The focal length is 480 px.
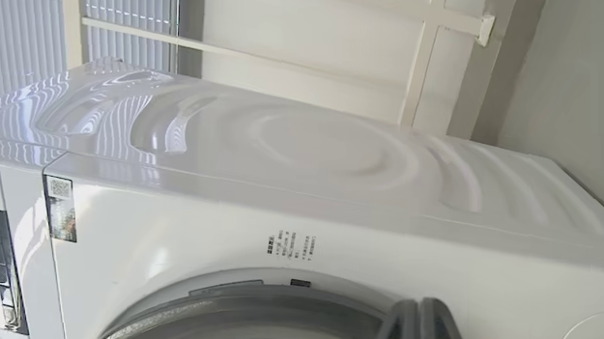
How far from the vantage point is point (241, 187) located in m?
0.493

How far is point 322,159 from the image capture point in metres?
0.585

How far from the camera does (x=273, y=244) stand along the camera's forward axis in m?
0.472

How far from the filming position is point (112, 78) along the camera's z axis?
2.363 feet

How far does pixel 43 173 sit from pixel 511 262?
1.461 feet

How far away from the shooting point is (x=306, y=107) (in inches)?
29.67

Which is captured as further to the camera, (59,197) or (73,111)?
(73,111)

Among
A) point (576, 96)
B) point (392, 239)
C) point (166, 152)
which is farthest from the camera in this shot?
point (576, 96)

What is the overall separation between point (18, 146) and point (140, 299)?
18.0 cm

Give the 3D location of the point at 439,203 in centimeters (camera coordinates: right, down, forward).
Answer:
(15.5, 3.7, 52.9)

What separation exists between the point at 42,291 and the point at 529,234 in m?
0.508

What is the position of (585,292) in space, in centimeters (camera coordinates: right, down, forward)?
(30.7, 13.1, 46.2)

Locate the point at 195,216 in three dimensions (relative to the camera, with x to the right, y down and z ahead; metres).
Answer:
(-0.096, 0.045, 0.468)

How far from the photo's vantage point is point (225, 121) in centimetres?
64.5

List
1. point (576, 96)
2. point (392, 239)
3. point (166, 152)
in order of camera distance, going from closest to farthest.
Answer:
point (392, 239) < point (166, 152) < point (576, 96)

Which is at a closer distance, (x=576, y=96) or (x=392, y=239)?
(x=392, y=239)

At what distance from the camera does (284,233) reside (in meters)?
0.466

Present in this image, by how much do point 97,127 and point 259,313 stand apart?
27.3 cm

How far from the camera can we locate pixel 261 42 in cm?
116.3

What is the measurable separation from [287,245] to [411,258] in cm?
12.3

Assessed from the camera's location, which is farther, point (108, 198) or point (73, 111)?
point (73, 111)

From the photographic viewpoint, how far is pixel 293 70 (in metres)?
1.179

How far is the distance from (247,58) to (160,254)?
76.6 centimetres
